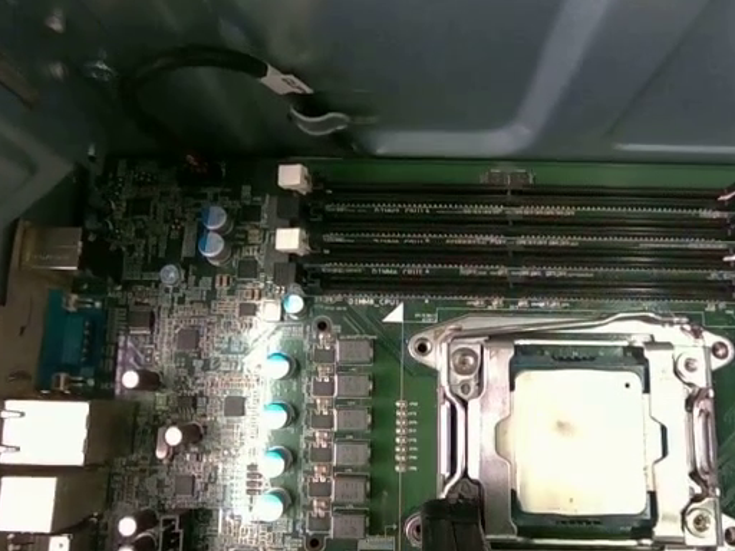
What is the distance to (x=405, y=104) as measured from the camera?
0.168 m

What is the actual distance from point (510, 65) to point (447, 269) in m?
0.065

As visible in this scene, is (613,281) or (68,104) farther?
(613,281)

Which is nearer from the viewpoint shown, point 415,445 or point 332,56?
point 332,56

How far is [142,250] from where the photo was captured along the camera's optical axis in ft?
0.628

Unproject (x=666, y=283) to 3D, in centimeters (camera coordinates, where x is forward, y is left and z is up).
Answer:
(17.7, -9.6, -0.2)

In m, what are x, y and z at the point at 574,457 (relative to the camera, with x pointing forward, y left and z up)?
(0.162, -0.061, -0.054)

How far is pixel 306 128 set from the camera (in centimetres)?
17.7

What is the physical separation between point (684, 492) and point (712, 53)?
0.394 ft

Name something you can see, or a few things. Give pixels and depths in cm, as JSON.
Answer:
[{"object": "shiny silver cover", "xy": [582, 434], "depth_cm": 16.3}]

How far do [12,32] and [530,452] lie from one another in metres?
0.164

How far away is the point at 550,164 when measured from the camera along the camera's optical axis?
18.9 centimetres

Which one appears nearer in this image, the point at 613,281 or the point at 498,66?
the point at 498,66

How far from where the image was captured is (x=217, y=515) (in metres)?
0.173

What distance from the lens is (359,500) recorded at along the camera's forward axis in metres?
0.164

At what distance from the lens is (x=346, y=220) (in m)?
0.186

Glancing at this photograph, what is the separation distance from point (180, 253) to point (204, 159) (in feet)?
0.104

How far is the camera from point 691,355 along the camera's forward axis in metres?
0.168
